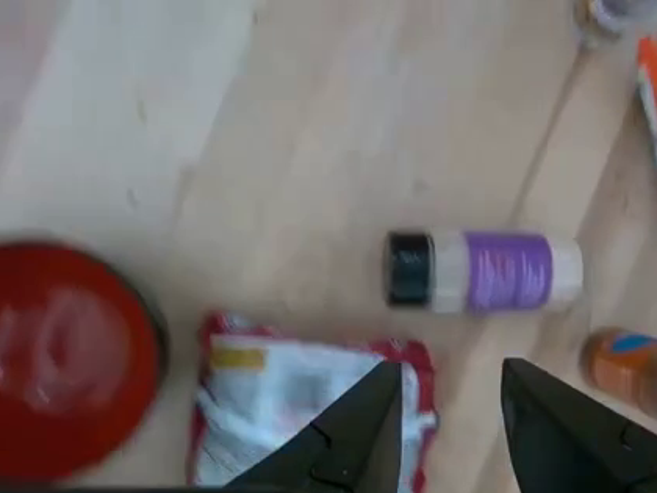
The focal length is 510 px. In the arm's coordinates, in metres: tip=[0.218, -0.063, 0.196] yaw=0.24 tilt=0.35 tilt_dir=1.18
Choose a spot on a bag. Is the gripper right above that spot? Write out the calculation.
Bag: at (294, 390)
Where the gripper would land: (348, 297)
Gap right in the image ≈ -0.033 m
Gap up in the image ≈ -0.043 m
Image right, in the arm's axes = (cos(yaw), sin(yaw)) = (cos(0.24), sin(0.24)) = (0.971, 0.238)
Image up, in the arm's axes = (-sin(yaw), cos(yaw)) = (-0.238, 0.971)
Move = gap right · image right + gap up · image up = -0.033 · (0.971, 0.238) + (-0.043) · (-0.238, 0.971) = (-0.022, -0.050) m
Target = tip + move = (0.218, -0.063) + (-0.022, -0.050) = (0.196, -0.113) m
Distance to move = √((-0.022)² + (-0.050)²) = 0.055 m
Lined up (within 0.02 m)? 0.055 ≥ 0.02, so no
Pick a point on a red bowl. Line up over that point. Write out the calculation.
Red bowl: at (32, 352)
Where the gripper would land: (348, 297)
Gap right in the image ≈ -0.162 m
Gap up in the image ≈ -0.021 m
Image right, in the arm's axes = (cos(yaw), sin(yaw)) = (cos(0.24), sin(0.24)) = (0.971, 0.238)
Image up, in the arm's axes = (-sin(yaw), cos(yaw)) = (-0.238, 0.971)
Move = gap right · image right + gap up · image up = -0.162 · (0.971, 0.238) + (-0.021) · (-0.238, 0.971) = (-0.152, -0.059) m
Target = tip + move = (0.218, -0.063) + (-0.152, -0.059) = (0.066, -0.122) m
Distance to move = √((-0.152)² + (-0.059)²) = 0.163 m
Lined up to begin with (within 0.02 m)? 0.163 ≥ 0.02, so no
